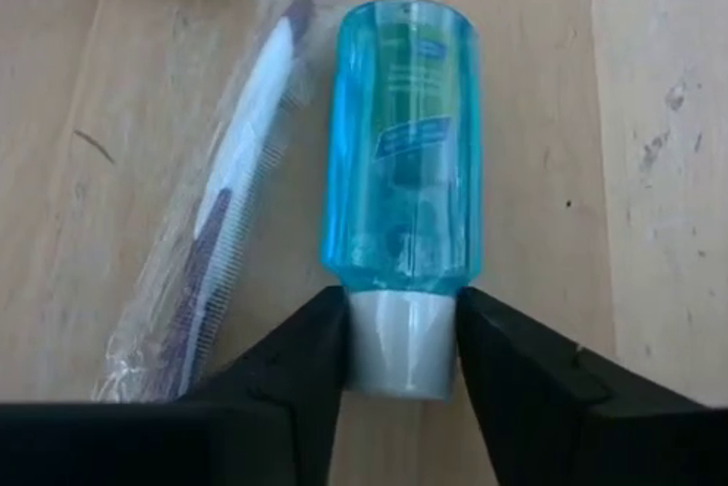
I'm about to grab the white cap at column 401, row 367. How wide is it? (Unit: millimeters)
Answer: 20mm
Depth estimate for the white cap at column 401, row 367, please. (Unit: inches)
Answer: 3.5in
